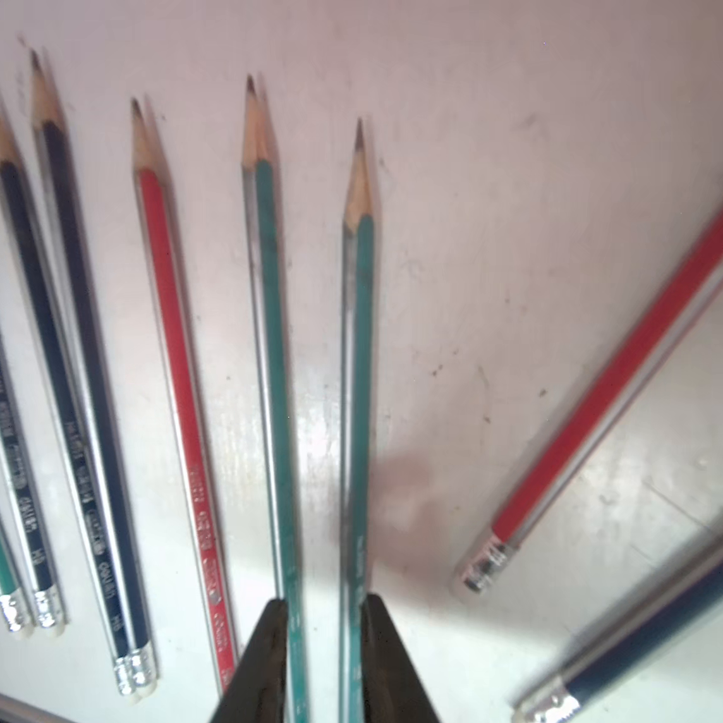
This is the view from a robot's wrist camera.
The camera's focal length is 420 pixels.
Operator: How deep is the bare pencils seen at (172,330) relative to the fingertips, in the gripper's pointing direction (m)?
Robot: 0.043 meters
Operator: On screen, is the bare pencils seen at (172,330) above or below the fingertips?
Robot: Above
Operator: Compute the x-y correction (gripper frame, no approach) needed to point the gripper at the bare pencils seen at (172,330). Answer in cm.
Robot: Left by 4.2 centimeters, up by 4.8 centimeters
